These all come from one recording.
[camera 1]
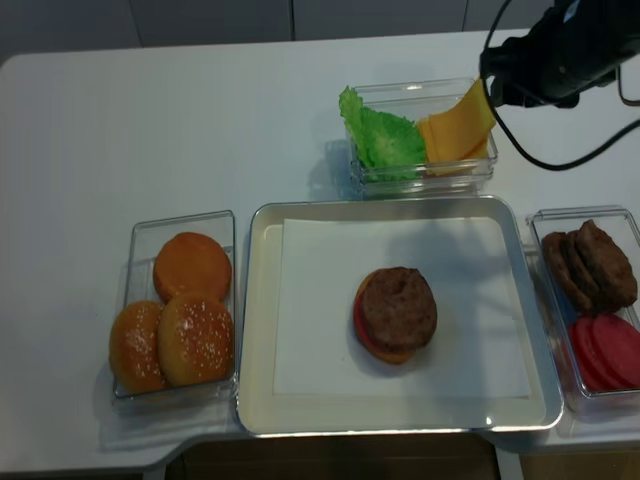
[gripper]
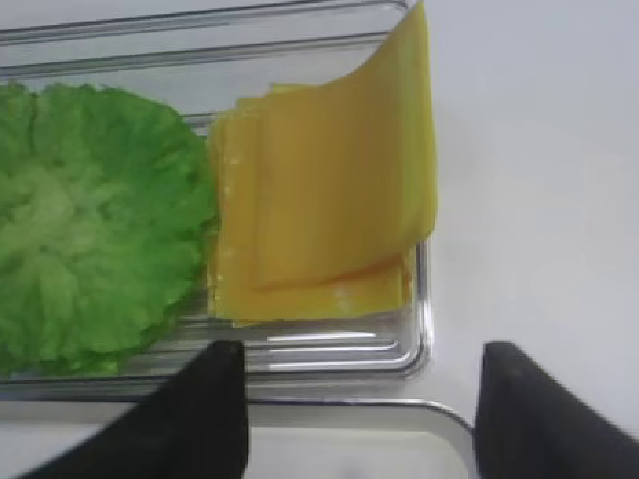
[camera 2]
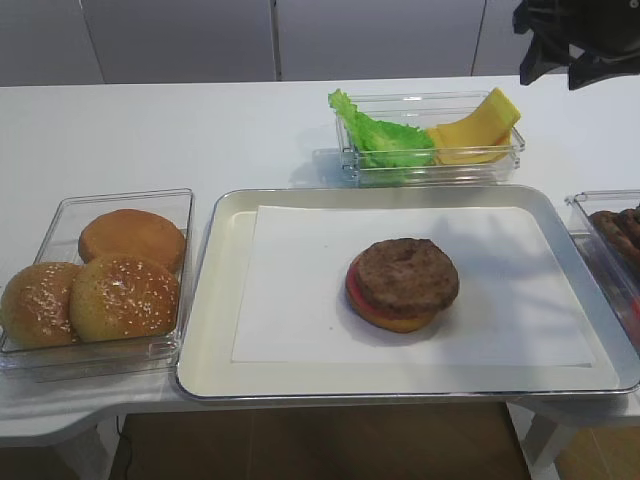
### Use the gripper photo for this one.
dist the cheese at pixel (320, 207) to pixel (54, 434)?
150 millimeters

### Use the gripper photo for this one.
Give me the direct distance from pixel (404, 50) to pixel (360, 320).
103 millimeters

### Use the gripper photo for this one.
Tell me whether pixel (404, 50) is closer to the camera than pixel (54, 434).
yes

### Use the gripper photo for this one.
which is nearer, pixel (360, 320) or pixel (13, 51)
pixel (360, 320)

